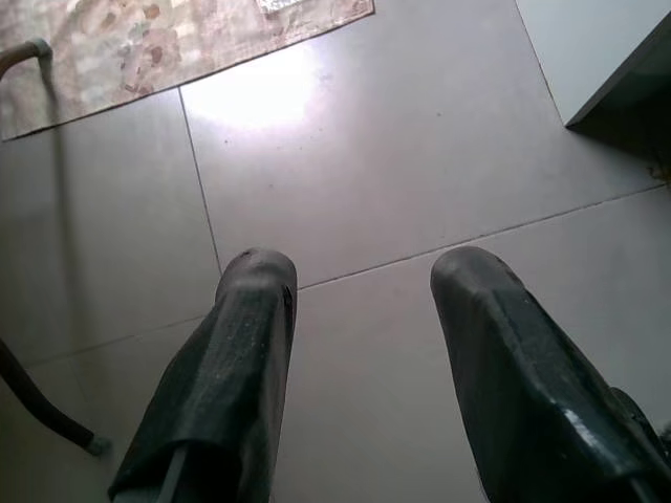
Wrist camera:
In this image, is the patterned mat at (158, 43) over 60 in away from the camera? No.
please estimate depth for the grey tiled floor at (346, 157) Around 24.8 in.
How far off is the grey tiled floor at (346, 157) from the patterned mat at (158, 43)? I'd say 15.5 in.
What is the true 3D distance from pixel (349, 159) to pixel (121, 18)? That's roughly 19.4 in.
